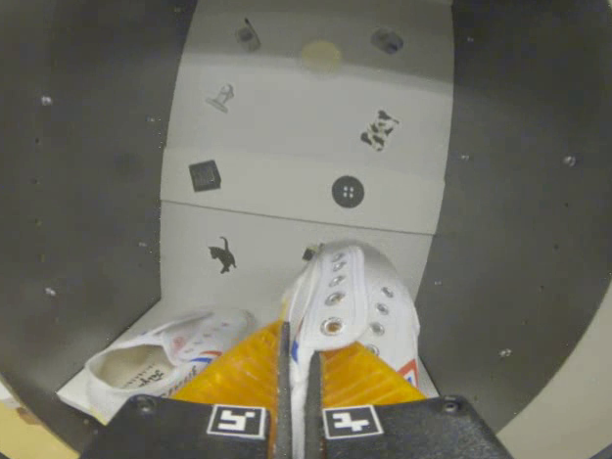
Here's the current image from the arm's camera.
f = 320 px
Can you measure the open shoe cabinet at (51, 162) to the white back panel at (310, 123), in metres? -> 0.257 m
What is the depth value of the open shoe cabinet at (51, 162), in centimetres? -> 16.8 cm
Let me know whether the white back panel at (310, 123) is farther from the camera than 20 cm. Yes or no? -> yes
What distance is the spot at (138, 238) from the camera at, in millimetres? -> 313 mm
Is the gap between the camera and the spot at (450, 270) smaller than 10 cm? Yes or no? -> no
